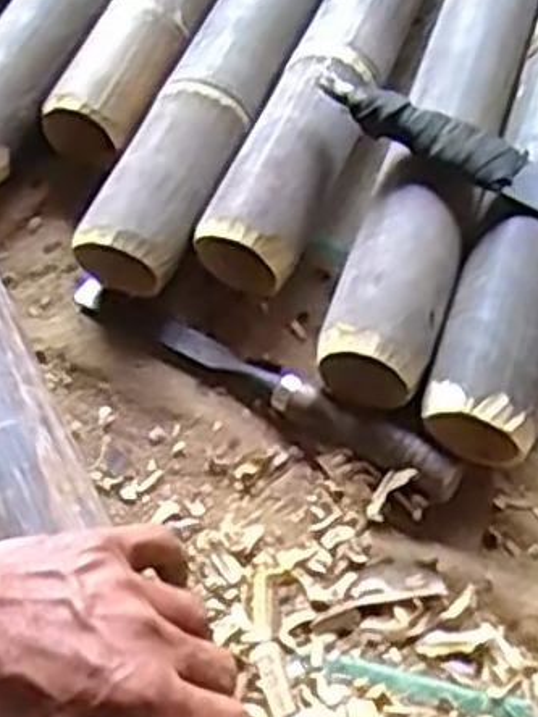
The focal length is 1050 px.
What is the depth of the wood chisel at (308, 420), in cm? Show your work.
Opposite edges: (160, 329), (458, 488)
True span: about 18.7 cm
Span in pixels = sqrt((458 - 160)^2 + (488 - 329)^2) = 338 px
Depth = focal length * true span / span in pixels = 1050 * 18.7 / 338 = 58.1 cm
